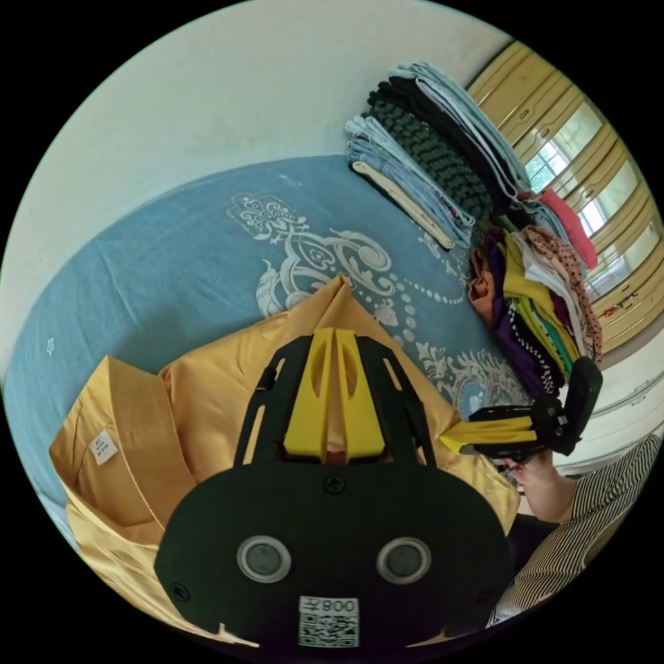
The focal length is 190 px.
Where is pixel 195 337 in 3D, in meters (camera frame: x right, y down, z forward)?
(-0.149, 0.000, 0.175)

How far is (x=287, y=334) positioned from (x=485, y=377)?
0.386 meters

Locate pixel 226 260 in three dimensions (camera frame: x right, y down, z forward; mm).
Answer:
(-140, -98, 216)

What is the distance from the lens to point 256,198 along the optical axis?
271 mm

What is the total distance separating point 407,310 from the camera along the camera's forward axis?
11.68 inches

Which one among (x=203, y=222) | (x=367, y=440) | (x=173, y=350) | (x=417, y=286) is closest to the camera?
(x=367, y=440)

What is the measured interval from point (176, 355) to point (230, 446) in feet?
0.351

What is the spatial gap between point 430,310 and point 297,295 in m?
0.233

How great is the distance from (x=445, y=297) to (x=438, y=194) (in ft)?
0.839

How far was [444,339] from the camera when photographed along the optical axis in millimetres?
307

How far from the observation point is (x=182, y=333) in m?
0.170

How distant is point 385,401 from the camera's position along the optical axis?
77 millimetres

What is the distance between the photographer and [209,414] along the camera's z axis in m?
0.147

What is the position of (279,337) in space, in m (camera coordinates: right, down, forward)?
(-0.057, 0.000, 0.192)

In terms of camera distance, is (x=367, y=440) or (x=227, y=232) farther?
(x=227, y=232)

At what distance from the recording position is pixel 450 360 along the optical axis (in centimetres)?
29.5

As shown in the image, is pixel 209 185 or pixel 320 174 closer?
pixel 209 185

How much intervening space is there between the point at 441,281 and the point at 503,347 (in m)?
0.226

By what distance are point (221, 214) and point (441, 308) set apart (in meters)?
0.415

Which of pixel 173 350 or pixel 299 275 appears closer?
pixel 173 350

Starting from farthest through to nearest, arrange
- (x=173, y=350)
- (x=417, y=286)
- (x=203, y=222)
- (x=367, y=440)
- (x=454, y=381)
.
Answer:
(x=417, y=286), (x=454, y=381), (x=203, y=222), (x=173, y=350), (x=367, y=440)

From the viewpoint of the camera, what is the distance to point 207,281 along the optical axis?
0.198m

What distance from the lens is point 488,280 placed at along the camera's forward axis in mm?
361
